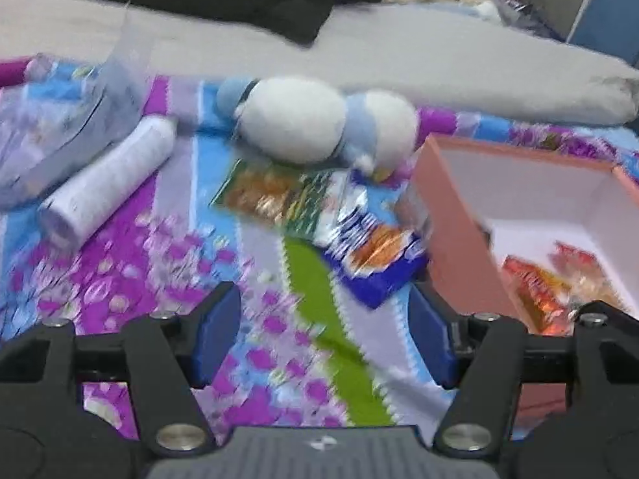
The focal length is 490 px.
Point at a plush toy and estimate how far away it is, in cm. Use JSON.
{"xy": [295, 119], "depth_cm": 57.4}
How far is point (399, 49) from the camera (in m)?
0.913
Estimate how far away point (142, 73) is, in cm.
53.1
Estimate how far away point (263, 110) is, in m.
0.581
